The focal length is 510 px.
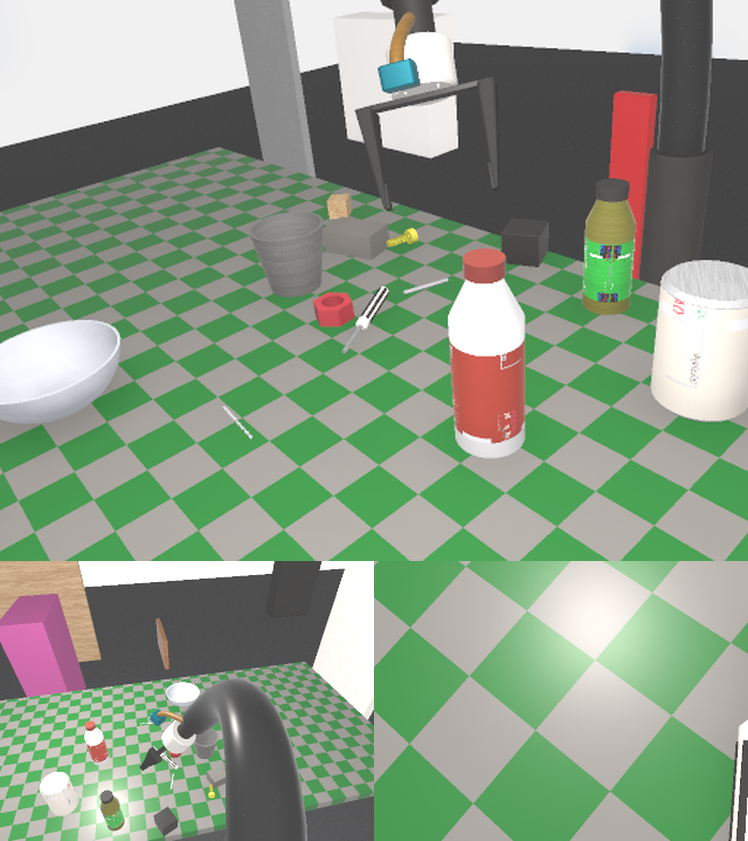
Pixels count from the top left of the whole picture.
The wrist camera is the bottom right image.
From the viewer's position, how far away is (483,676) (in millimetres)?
253

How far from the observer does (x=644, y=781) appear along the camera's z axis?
0.750ft

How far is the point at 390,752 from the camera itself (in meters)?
0.247

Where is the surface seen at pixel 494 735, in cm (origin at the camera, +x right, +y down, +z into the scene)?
(-3.2, 1.6, 24.3)

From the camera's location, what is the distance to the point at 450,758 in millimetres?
243

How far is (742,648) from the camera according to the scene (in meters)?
0.240

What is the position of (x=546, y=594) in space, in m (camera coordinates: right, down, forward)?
(-0.008, -0.055, 0.261)

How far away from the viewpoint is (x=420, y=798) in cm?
23.9

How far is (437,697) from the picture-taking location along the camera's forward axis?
0.252 metres

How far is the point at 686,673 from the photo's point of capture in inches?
9.46

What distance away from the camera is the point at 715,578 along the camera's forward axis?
0.252 meters
